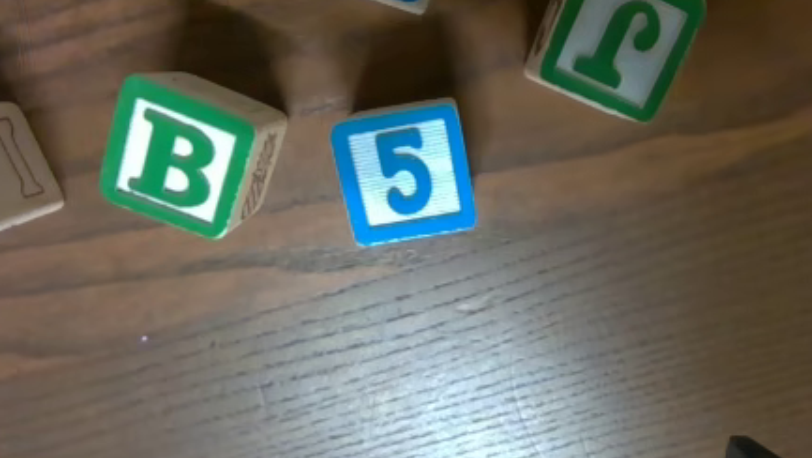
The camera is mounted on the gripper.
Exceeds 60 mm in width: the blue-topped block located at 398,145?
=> no
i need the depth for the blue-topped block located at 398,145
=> ~140 mm
